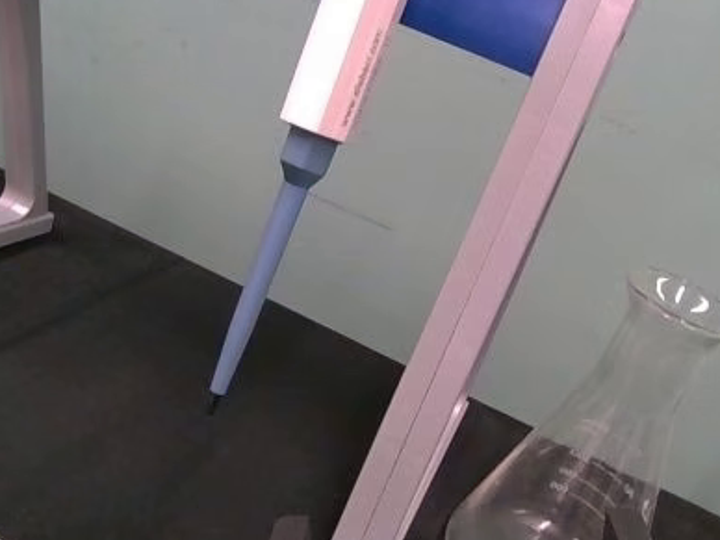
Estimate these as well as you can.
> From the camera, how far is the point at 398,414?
about 0.263 metres
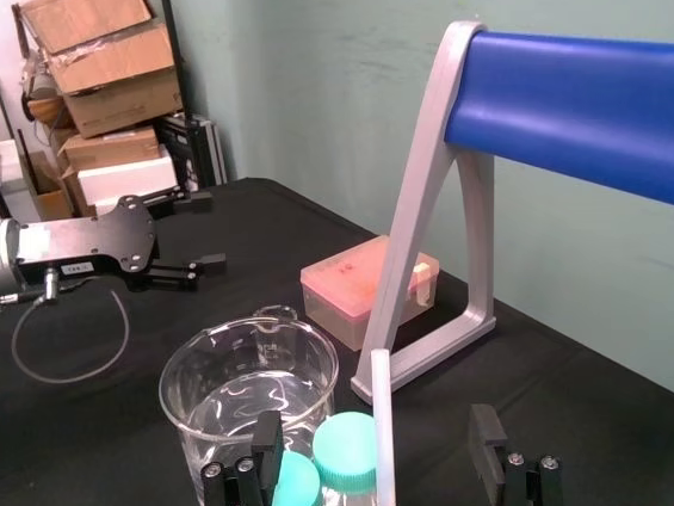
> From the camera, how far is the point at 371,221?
about 1.116 metres
